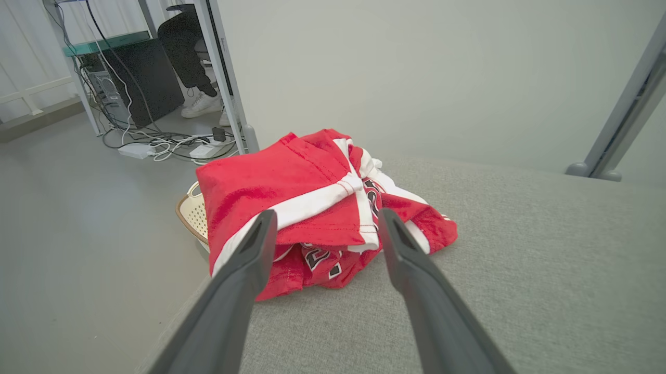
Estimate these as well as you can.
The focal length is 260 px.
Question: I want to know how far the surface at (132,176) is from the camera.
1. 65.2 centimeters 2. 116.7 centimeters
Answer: 2.

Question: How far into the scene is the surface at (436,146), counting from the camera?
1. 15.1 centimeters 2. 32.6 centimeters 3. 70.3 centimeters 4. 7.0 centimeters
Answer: 3.

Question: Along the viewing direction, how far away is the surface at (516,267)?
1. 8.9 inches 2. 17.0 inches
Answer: 1.

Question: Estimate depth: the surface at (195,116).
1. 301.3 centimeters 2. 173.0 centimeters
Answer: 2.

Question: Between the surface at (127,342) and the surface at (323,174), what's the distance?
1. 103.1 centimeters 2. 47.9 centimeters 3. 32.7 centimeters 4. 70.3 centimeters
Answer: 4.

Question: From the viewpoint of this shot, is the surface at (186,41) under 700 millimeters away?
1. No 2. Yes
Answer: 1.

